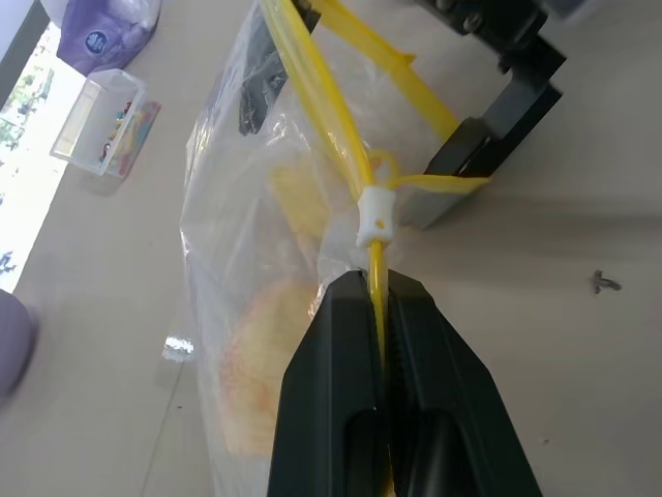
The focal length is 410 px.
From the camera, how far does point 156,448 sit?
0.207 m

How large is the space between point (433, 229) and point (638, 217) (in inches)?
2.47

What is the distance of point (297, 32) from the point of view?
0.350 feet

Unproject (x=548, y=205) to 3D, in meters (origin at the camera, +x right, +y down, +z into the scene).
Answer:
(0.071, -0.014, 0.132)

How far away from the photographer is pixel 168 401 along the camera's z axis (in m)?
0.210

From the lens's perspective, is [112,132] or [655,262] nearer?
[655,262]

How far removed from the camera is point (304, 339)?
0.071 m

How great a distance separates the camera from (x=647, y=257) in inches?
4.42

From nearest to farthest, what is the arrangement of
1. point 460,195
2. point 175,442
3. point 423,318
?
point 423,318, point 460,195, point 175,442

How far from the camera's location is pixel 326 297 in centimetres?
7.6

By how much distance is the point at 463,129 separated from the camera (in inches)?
5.68

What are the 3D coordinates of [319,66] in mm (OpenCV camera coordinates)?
(-3, -46, 102)

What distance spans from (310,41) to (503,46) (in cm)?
5.9

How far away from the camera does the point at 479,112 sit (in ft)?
0.507

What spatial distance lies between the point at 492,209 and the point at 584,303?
0.043 m

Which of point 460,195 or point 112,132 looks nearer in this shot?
point 460,195

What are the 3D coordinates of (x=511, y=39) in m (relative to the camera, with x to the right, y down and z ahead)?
(0.053, -0.062, 0.118)

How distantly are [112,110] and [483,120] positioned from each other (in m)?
0.346

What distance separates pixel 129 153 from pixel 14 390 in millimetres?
230

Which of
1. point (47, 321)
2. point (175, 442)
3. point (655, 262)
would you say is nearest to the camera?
point (655, 262)

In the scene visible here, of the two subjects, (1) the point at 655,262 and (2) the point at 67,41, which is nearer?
(1) the point at 655,262

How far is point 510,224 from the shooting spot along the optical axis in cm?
13.7

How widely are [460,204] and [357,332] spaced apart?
0.098m
